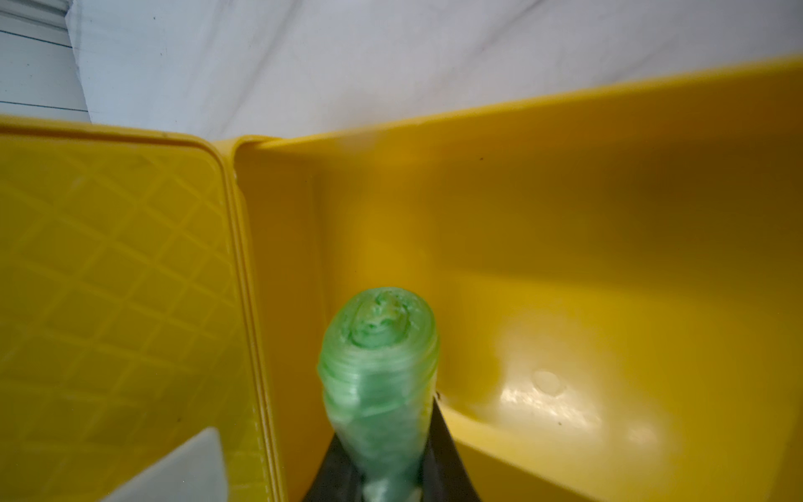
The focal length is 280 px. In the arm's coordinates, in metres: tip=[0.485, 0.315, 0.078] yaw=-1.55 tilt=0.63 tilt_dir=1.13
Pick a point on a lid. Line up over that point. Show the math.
Lid: at (129, 361)
Going straight down, the gripper lands at: (453, 341)
Error right in the image ≈ -0.046 m
Error up in the image ≈ 0.028 m (measured in the arm's xy plane; from this camera angle, the point appears below the landing spot)
Image right, in the arm's axes = (cos(yaw), sin(yaw)) = (cos(-1.55), sin(-1.55)) = (0.021, -1.000)
Image up, in the arm's axes = (-sin(yaw), cos(yaw)) = (1.000, 0.021)
Move = error right · image right + error up · image up = -0.046 · (0.021, -1.000) + 0.028 · (1.000, 0.021) = (0.027, 0.047) m
New position = tip + move = (0.485, 0.315) + (0.027, 0.047) = (0.512, 0.362) m
Distance to move = √(0.027² + 0.047²) = 0.054 m
Lined up before the move (within 0.02 m)? 0.054 ≥ 0.02, so no
